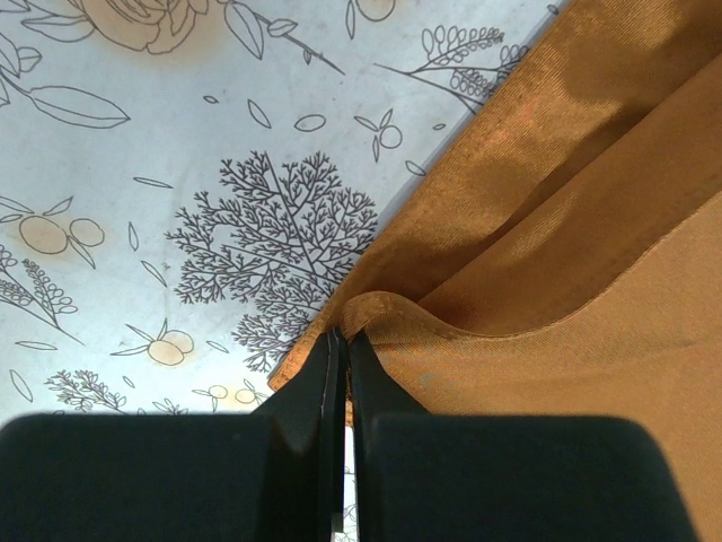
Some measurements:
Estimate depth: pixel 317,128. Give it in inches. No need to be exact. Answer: ~5 in
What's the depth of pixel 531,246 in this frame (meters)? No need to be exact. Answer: ~0.14 m
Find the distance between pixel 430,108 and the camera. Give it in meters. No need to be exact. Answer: ~0.12 m
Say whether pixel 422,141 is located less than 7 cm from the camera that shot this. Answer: no
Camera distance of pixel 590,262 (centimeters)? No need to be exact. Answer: ~14 cm
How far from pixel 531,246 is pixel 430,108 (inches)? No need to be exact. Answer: ~2 in
